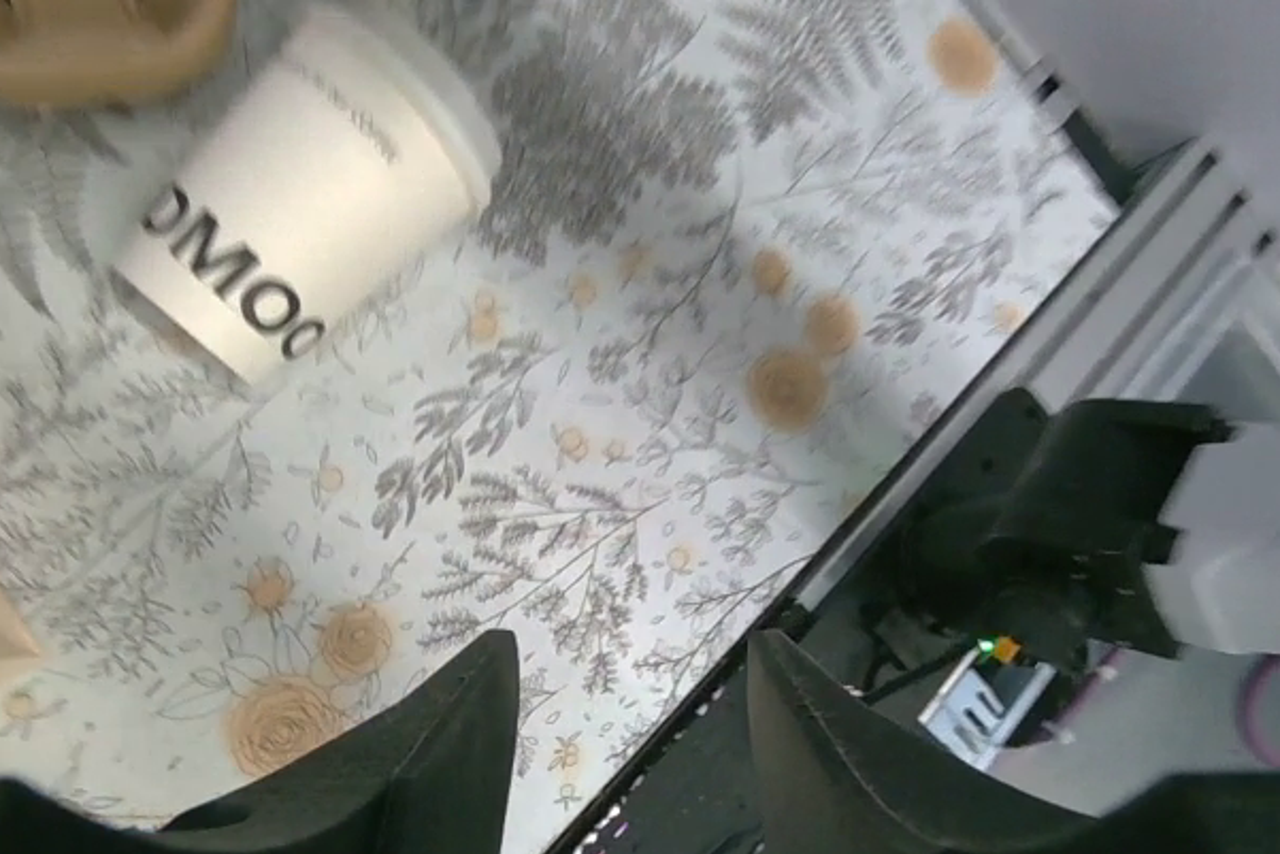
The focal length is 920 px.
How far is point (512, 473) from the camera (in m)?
0.385
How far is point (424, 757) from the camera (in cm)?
9.0
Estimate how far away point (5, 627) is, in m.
0.316
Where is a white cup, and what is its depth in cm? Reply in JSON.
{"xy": [348, 160], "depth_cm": 29.7}
